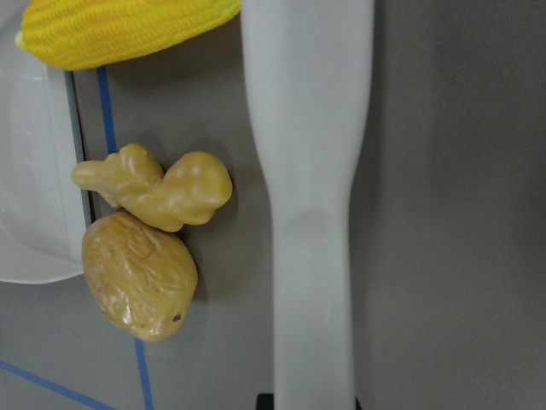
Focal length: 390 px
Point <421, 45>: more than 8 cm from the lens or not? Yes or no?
Yes
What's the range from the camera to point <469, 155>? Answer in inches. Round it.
Approx. 7 in
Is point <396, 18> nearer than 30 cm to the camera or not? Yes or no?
Yes
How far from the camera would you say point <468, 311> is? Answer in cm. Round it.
Approx. 19 cm
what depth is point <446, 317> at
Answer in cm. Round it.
Approx. 19 cm
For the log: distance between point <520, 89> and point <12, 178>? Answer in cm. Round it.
Approx. 40 cm
